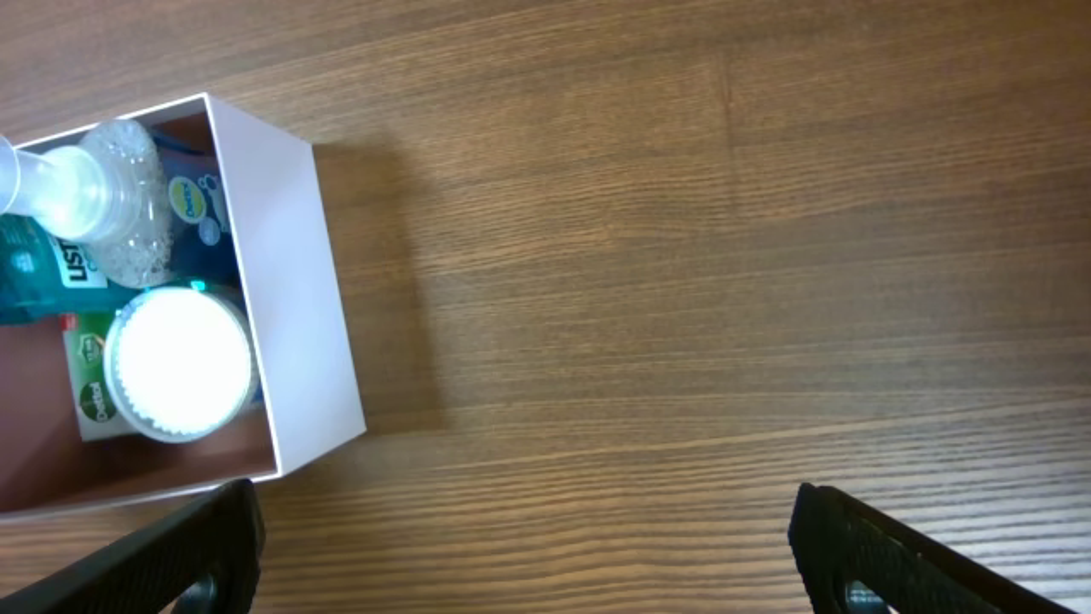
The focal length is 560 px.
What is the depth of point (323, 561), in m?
0.362
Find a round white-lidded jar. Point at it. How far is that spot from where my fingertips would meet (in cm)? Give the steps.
Where the fingertips would meet: pixel (538, 508), depth ≈ 9.5 cm
Round white-lidded jar: pixel (179, 364), depth ≈ 28.4 cm
Forward = object depth - fingertip depth = 28.4 - 9.5 = 18.9 cm
Right of the fingertips ≈ -18.6 cm
Down from the fingertips ≈ -0.4 cm
Straight-line distance = √(forward² + right² + down²) = √(18.9² + (-18.6)² + (-0.4)²) = 26.5 cm
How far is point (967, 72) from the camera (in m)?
0.301
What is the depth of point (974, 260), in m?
0.302
